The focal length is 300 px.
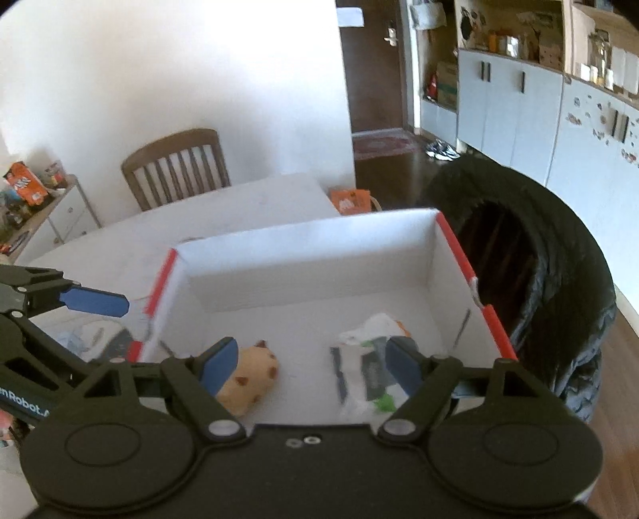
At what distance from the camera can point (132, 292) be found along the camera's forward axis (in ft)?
1.37

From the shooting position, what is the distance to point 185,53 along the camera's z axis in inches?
33.03

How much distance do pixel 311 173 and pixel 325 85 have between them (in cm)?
41.9

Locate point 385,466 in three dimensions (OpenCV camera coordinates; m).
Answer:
(0.012, 0.034, 0.043)

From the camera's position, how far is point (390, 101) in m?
2.62

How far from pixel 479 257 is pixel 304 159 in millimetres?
963

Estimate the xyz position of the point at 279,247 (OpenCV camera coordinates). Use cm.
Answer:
(-3.5, -2.6, 30.0)

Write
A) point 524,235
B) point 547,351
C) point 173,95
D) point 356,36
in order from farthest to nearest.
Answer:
1. point 356,36
2. point 173,95
3. point 524,235
4. point 547,351

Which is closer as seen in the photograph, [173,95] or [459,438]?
[459,438]

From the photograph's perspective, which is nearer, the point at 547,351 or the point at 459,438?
the point at 459,438

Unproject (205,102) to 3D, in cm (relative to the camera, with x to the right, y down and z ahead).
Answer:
(-43.8, -69.1, 100.4)

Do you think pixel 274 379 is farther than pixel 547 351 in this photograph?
No

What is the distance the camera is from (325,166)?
1.32m

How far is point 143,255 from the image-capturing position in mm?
486

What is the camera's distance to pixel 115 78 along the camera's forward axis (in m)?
0.80

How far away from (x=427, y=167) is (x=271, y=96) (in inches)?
63.47

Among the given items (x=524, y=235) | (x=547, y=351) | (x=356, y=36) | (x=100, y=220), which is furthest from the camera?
(x=356, y=36)

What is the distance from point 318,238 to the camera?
0.29m

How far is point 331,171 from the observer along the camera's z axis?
134.8 cm

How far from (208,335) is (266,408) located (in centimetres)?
12.3

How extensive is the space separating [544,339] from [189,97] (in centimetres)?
133.4

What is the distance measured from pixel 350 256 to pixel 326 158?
1.11m

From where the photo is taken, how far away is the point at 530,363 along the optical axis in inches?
14.55
